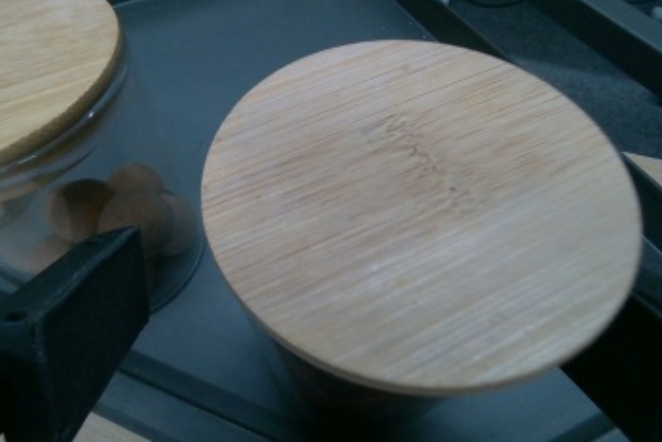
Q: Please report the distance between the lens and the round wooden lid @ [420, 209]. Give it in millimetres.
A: 63 mm
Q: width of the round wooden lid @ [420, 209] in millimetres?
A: 65 mm
